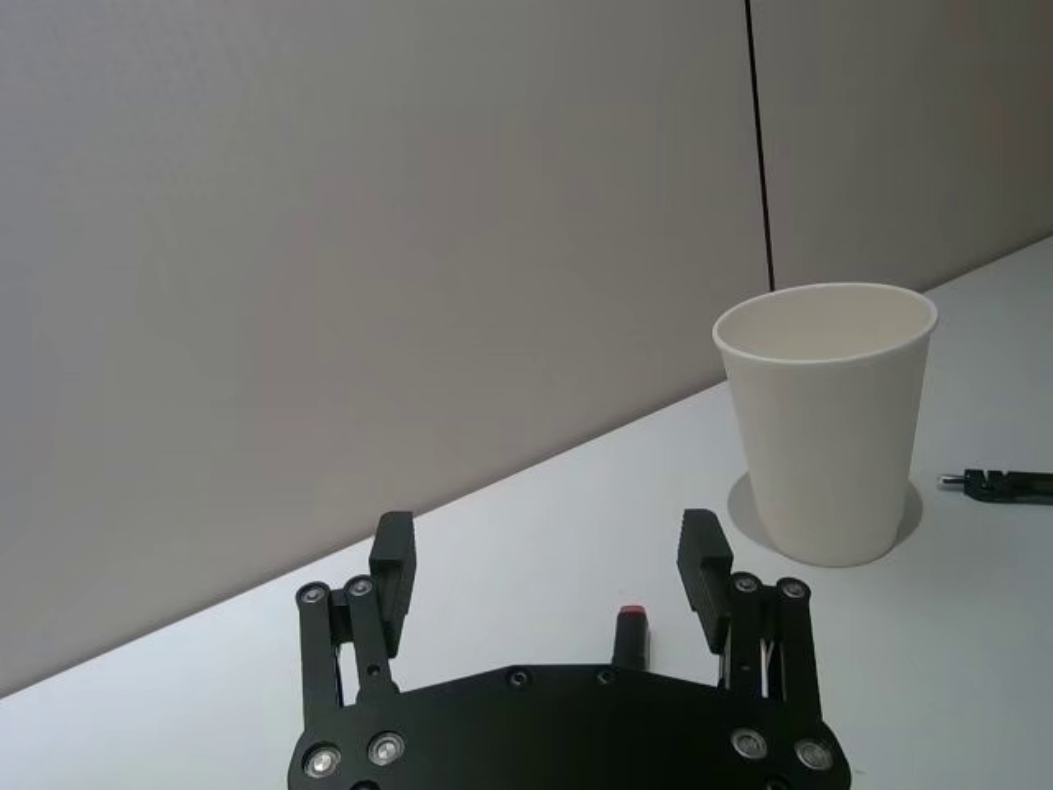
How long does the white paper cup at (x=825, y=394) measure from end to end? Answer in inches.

5

